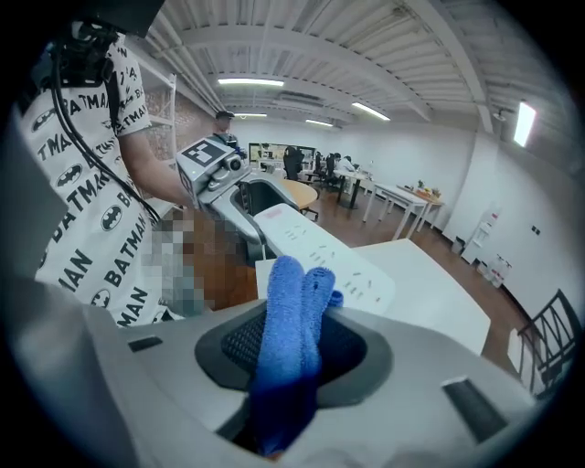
How far into the scene is the strip @ x=323, y=247, counting from the camera? 0.12m
How far is the cloth @ x=291, y=321 from where the picture was taken? 0.06m
Does the spot at pixel x=330, y=340 lie beyond 0.1m of the camera? Yes or no? no
is the spot at pixel x=355, y=121 more distant from the lens than the spot at pixel x=368, y=222
Yes or no? yes
